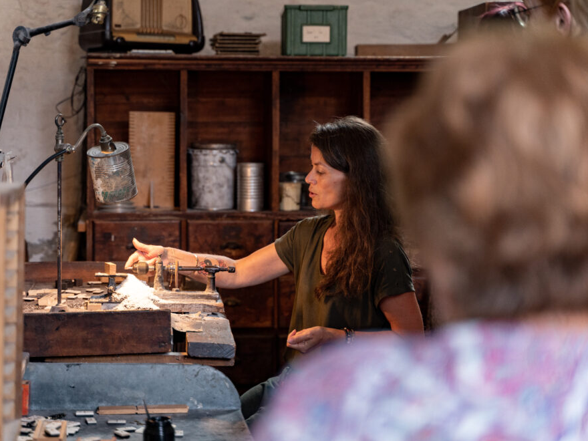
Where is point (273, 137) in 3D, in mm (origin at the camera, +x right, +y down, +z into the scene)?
(-113, -462, 4263)

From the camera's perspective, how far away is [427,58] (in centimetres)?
427

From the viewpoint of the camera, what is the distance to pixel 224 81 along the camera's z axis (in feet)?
15.1

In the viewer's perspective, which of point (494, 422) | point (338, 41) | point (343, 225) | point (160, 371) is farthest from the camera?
point (338, 41)

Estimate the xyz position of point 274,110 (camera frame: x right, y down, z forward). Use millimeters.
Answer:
(-105, -609, 4256)

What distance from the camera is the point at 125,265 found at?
9.97 feet

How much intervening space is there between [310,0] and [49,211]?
79.3 inches

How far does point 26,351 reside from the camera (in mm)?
2012

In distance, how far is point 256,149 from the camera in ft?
15.3

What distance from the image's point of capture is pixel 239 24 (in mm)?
4633

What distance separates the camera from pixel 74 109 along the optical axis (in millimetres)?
4546

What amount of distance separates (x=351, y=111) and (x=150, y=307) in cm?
252

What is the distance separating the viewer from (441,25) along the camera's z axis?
15.6 feet

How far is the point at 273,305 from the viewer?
4261mm

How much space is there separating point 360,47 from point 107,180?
7.47 ft

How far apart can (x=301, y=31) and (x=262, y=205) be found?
987 millimetres

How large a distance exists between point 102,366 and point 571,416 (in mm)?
1399

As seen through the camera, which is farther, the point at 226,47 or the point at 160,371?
the point at 226,47

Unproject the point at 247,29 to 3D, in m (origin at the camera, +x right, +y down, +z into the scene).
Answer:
(-0.28, -1.15, 4.63)

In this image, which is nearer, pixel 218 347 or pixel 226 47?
pixel 218 347

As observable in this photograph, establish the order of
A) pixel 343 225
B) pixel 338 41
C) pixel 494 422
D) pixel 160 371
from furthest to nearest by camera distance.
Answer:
pixel 338 41 → pixel 343 225 → pixel 160 371 → pixel 494 422

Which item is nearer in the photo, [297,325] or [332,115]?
[297,325]

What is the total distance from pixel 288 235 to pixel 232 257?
1176mm
